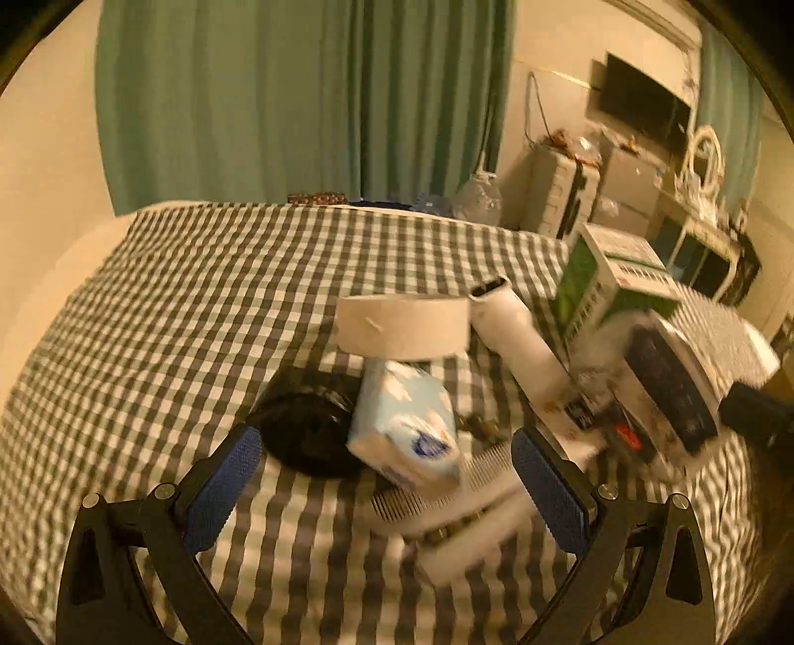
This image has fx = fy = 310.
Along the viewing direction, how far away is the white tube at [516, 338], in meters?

Roughly 0.192 m.

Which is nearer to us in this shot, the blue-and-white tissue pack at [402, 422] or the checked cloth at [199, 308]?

The blue-and-white tissue pack.

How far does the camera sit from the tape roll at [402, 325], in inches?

Roughly 5.8 in.

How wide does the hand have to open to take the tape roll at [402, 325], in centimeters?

Roughly 3.2 cm.

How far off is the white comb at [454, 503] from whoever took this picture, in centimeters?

Roughly 14.3 cm.

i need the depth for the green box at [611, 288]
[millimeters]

Roughly 157 mm.

